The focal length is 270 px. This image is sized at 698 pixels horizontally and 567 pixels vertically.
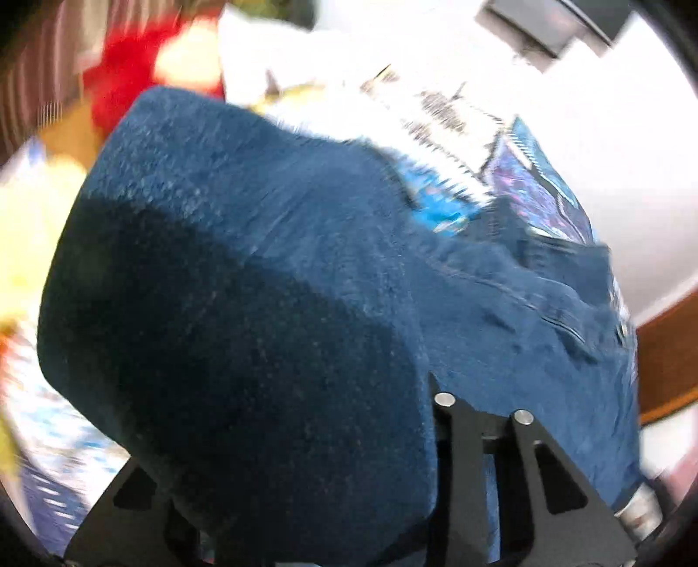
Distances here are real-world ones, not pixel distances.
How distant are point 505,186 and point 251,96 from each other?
427 millimetres

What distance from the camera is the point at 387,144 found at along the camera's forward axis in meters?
0.30

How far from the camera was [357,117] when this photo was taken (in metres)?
0.30

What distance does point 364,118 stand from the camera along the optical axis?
30.4 centimetres

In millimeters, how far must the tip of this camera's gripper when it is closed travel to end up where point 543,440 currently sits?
98

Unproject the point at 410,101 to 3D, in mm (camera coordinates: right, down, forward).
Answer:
(100, -298, 366)

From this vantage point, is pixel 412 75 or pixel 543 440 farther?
pixel 412 75

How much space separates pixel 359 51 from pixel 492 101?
32.7 centimetres

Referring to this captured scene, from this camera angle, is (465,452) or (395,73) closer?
(465,452)

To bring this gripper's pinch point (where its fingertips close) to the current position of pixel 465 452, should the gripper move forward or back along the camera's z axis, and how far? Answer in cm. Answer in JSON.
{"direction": "back", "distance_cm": 8.0}

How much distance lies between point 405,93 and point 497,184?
22.2 cm

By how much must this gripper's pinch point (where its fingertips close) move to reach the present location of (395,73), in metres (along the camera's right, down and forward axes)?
(0.086, -0.428, 0.261)

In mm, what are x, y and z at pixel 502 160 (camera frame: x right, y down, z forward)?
(290, -229, 412)

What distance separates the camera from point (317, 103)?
296 mm

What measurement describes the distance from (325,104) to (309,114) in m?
0.04

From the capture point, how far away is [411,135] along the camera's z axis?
1.102 feet

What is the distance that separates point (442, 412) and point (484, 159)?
0.46 meters

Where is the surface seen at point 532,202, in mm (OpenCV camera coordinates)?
(350, -151, 413)

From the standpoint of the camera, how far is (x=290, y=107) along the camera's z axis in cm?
27.8

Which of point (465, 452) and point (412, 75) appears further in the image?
point (412, 75)

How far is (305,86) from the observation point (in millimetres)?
315

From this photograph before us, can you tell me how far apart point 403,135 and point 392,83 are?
0.15 m

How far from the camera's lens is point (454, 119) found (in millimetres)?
397

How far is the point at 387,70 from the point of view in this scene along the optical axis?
0.40 meters
